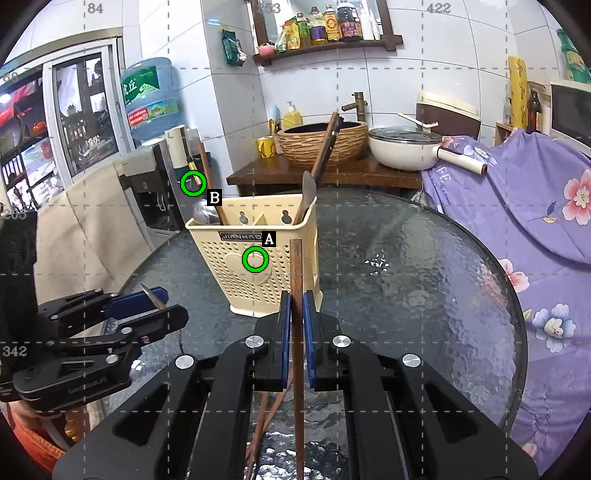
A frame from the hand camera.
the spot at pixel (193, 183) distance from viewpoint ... 960 mm
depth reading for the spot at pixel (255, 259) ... 237 mm
